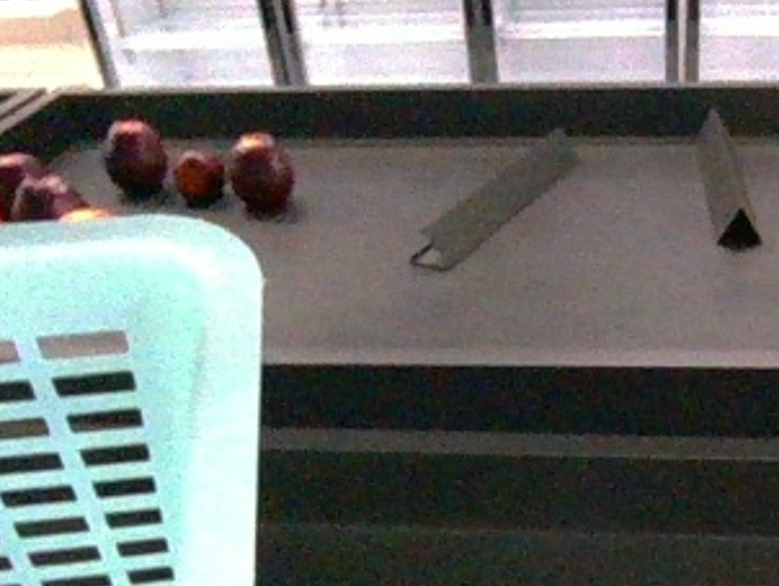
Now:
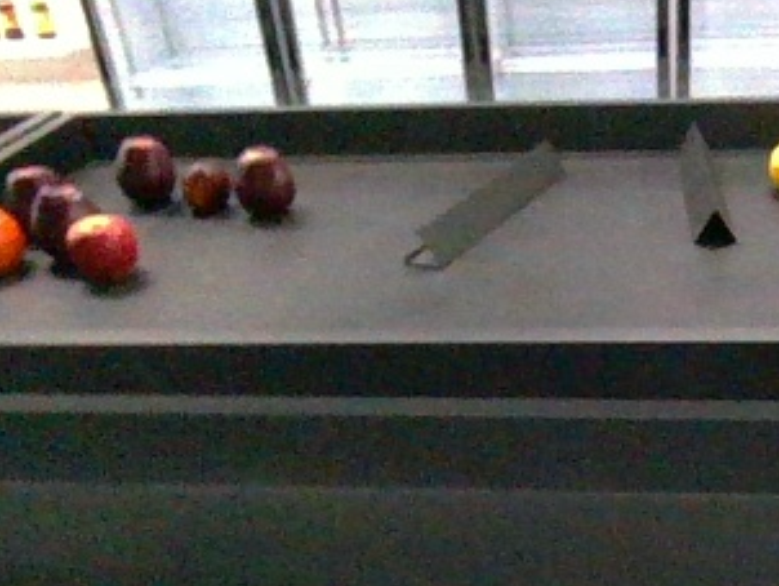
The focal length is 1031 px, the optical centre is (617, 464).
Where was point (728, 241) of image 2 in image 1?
[753, 241]
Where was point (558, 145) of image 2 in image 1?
[569, 132]
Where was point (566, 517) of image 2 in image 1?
[591, 563]
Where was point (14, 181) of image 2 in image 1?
out of view
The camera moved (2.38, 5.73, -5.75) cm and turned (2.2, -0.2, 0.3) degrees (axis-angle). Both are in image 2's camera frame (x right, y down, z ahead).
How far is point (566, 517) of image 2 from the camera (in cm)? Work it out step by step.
Same point in image 1: (591, 563)
Lens distortion: small
With the camera's turn undone = (591, 563) rotated by (-2.2, 0.2, -0.3) degrees = (595, 603)
Shift in y = 603 - 517 = 86 px
Pixels from centre = 603 - 464 = 139 px
Depth = (focal length * move down - pixels from centre * move ahead) / shift = (1031 * 5.73 - 139 * (-5.75)) / 86 = (5907.63 - (-799.25)) / 86 = 6706.88 / 86 = 78.0 cm
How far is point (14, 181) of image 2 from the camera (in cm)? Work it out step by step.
Same point in image 1: out of view, so can't triangulate
Depth ~ 127.0 cm
